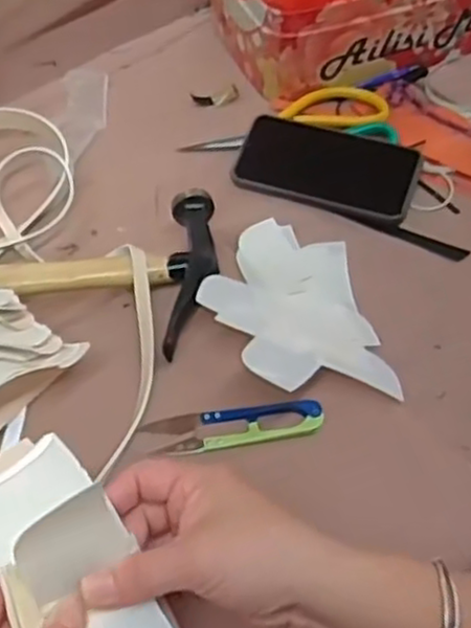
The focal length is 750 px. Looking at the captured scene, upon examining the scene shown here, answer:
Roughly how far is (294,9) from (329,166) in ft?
0.453

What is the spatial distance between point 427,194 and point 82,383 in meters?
0.331

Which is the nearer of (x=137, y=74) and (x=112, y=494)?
(x=112, y=494)

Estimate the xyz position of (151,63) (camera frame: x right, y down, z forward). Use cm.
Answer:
(-8.4, -25.2, 75.4)

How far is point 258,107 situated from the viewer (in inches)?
27.56

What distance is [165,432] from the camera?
0.496 meters

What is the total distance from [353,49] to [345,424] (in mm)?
372

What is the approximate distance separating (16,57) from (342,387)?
18.43 inches

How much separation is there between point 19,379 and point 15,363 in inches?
0.40

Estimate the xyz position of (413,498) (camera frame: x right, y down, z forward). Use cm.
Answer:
(11.0, 11.4, 46.2)

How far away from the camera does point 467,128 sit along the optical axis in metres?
0.676

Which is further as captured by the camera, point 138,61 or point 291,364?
point 138,61

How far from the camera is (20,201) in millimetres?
658

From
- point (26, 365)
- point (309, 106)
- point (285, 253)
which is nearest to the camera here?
point (26, 365)

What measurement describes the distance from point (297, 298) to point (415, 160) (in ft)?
0.598

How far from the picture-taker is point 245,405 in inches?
19.65

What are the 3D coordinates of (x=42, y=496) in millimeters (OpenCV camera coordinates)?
(-91, 86, 357)

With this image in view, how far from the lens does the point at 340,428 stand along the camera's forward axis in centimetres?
48.9

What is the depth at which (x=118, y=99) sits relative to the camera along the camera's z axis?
0.723 metres

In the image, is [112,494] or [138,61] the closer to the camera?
[112,494]

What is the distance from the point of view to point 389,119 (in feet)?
2.272

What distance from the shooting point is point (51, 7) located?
2.364 feet

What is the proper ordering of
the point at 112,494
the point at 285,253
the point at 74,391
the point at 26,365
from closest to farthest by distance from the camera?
the point at 112,494
the point at 26,365
the point at 74,391
the point at 285,253
